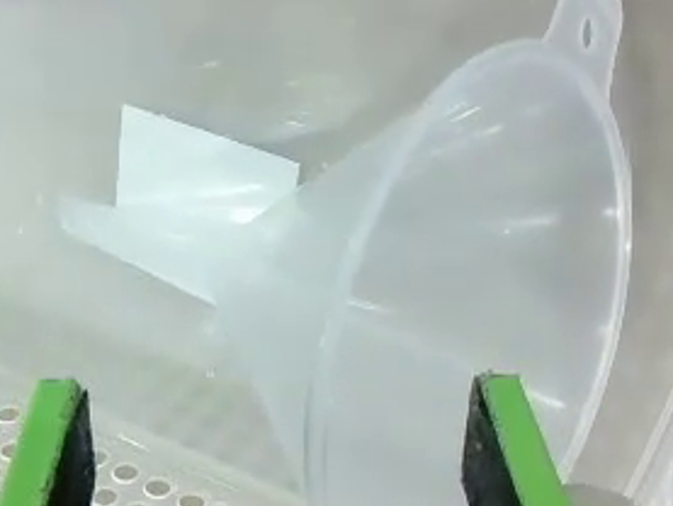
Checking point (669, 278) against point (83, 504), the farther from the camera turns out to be point (669, 278).
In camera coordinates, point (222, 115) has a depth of 212 mm.
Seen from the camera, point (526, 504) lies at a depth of 112 mm.
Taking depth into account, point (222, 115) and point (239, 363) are 71 mm apart.
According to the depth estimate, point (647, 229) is 183 mm from the camera.
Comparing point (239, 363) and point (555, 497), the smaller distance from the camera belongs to point (555, 497).
